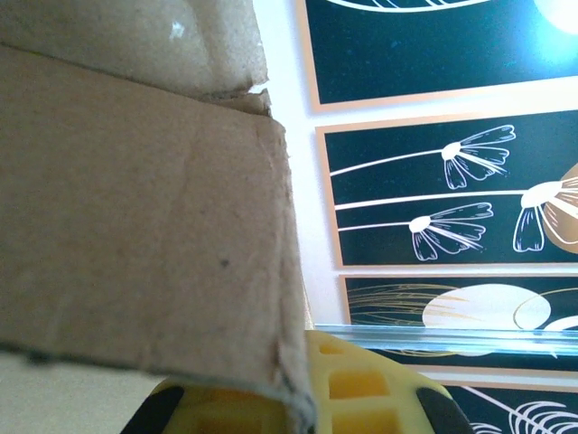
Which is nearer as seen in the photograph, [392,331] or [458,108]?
[458,108]

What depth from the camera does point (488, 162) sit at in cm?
48.1

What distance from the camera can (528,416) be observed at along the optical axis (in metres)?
0.721

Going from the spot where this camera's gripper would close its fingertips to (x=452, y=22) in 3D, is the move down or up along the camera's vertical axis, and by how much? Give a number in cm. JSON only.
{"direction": "up", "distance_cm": 23.5}

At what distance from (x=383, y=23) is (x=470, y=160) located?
225 mm

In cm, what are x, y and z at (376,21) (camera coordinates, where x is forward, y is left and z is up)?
(36.8, -9.2, 20.5)

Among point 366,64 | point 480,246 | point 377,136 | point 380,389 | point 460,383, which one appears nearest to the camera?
point 380,389

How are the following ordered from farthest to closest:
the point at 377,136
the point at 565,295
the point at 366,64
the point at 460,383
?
the point at 460,383 > the point at 565,295 > the point at 377,136 > the point at 366,64

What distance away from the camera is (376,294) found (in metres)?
0.760

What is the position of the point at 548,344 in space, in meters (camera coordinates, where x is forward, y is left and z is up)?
(0.786, -0.581, -0.277)

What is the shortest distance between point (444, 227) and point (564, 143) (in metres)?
0.198

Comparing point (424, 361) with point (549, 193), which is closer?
point (549, 193)

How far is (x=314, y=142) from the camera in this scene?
48.9cm

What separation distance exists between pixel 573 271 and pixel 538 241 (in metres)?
0.118

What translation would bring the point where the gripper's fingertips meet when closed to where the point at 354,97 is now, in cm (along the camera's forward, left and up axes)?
(34.0, -8.0, 18.2)

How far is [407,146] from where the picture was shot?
0.478m

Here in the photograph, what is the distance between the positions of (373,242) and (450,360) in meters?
0.405

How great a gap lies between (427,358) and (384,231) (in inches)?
16.18

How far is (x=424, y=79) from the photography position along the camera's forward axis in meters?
0.407

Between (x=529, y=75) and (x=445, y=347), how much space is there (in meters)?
0.644

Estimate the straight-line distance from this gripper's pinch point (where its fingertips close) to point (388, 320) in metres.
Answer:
0.808

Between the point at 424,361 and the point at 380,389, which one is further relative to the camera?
the point at 424,361

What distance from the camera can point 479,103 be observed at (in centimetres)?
42.1

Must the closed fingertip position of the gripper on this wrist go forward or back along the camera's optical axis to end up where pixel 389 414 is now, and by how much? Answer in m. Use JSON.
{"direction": "back", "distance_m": 0.036}

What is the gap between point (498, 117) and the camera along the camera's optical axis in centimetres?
43.1

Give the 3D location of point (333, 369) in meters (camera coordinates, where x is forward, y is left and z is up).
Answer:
(0.072, -0.009, -0.030)

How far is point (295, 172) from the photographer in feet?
1.740
